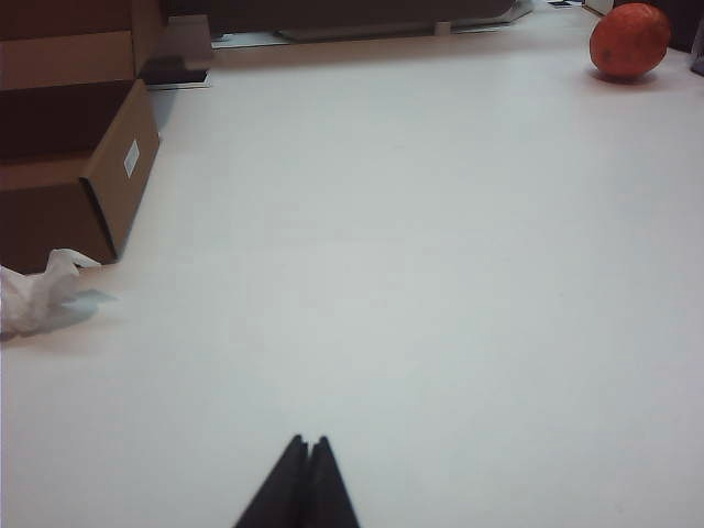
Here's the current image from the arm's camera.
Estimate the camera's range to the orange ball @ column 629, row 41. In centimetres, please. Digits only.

52.4

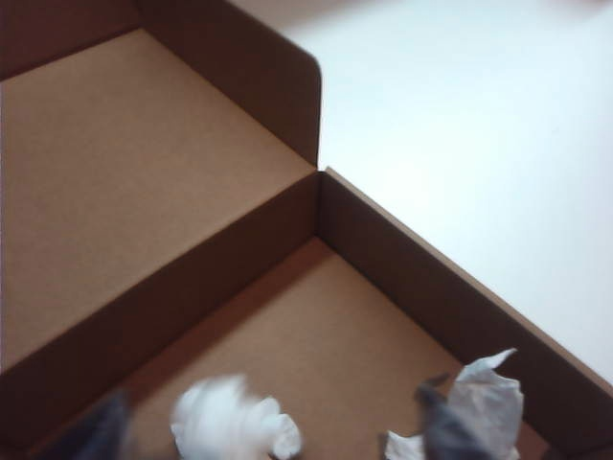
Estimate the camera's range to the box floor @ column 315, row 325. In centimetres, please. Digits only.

24.8

